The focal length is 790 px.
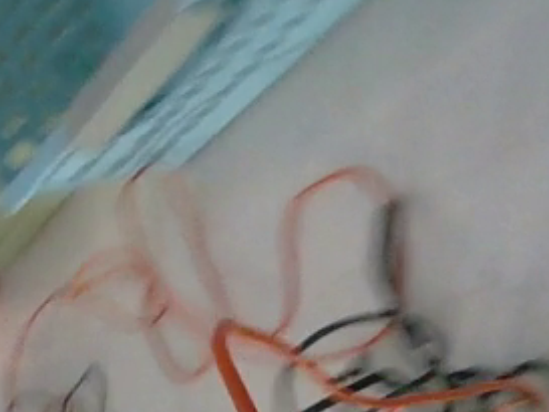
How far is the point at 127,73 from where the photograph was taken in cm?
22.8

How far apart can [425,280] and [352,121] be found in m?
0.061

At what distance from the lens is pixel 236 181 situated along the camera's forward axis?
32.7cm

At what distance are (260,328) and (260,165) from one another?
66 millimetres

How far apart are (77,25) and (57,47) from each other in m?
0.018

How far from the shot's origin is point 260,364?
0.324 metres

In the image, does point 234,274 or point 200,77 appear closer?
point 200,77

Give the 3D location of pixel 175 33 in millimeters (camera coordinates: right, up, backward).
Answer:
(-27, 47, -216)

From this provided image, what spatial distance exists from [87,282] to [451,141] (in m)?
0.251

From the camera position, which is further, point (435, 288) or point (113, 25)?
point (113, 25)

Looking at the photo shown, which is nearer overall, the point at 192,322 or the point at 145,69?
the point at 145,69

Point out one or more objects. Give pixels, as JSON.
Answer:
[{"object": "orange cable", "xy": [246, 402]}]

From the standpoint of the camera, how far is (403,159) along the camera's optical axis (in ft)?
0.854

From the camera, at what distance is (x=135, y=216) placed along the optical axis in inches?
15.26

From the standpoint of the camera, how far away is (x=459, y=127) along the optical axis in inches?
9.57

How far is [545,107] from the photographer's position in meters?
0.220

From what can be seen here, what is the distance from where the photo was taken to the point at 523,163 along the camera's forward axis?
0.745ft

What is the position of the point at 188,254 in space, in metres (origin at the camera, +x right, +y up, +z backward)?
(-0.039, -0.022, -0.357)
